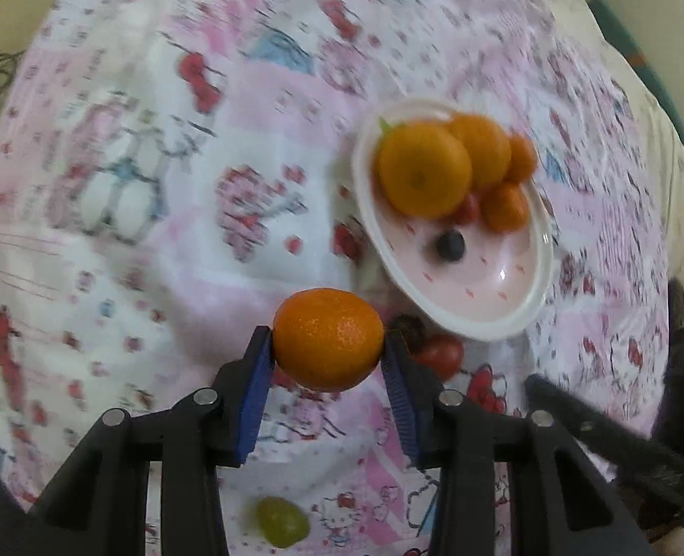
[request] Please compute the straight-line distance between pixel column 457, row 194 and pixel column 236, row 156. Answer in cm. Reply in plain English.
[reply] approx 14.0 cm
[request] how about pixel column 457, row 194, is it farther than 45 cm from the camera
[reply] no
[request] please estimate depth for pixel column 257, row 38
Answer in cm. Reply in plain English.
[reply] 18.1 cm, roughly.
[request] Straight-line distance, pixel column 355, row 54 to pixel column 109, row 391, in cm? Reply in plain English.
[reply] Approximately 28.9 cm.
[request] Depth estimate for pixel column 64, row 292, please. Answer in cm. Reply in plain English.
[reply] Depth: 11.3 cm.
[request] need distance pixel column 106, row 79 to pixel column 257, row 38
Answer in cm. Reply in plain English.
[reply] 11.5 cm
[request] What depth does the camera see pixel column 236, row 156 at, in cm? Reply in plain English.
[reply] Looks like 16.6 cm.
[request] What's nearer the camera in this picture, pixel column 109, row 391 or pixel column 355, row 54? Reply in plain English.
[reply] Pixel column 109, row 391.
